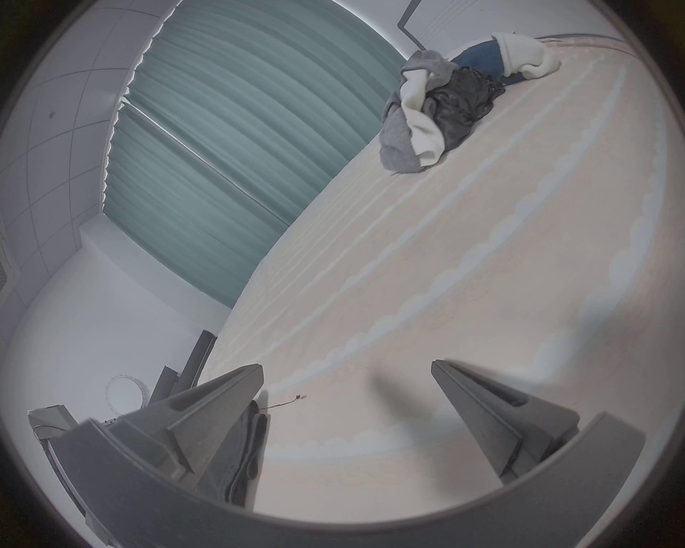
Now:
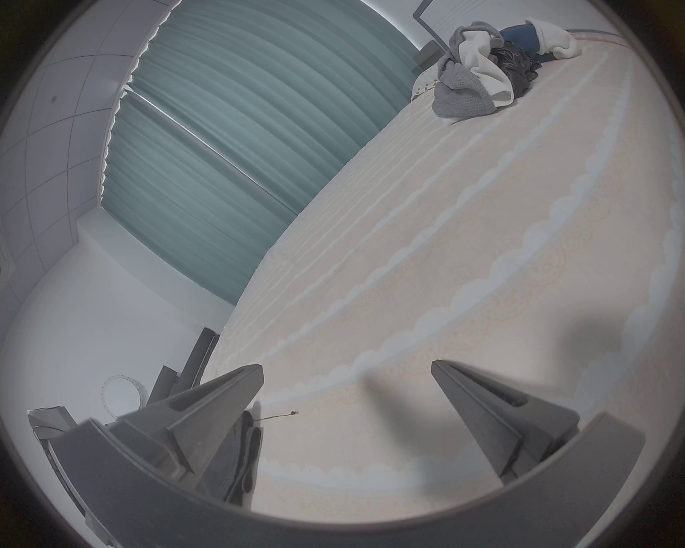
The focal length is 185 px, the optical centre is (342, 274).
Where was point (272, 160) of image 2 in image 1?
[264, 174]
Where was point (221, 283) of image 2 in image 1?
[219, 288]
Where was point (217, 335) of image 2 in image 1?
[215, 337]
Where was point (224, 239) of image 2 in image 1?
[221, 247]
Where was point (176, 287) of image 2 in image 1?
[176, 291]
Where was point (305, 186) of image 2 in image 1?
[296, 198]
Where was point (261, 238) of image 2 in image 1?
[256, 246]
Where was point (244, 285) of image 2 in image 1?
[241, 289]
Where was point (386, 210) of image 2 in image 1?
[316, 270]
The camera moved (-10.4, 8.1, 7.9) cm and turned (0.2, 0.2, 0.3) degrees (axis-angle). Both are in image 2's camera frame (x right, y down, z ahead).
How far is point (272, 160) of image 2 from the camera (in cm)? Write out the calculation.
In image 1: (264, 174)
Lens distortion: too large to triangulate
Depth: about 130.7 cm
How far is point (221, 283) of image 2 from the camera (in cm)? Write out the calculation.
In image 1: (219, 288)
Lens distortion: too large to triangulate
Depth: about 205.5 cm
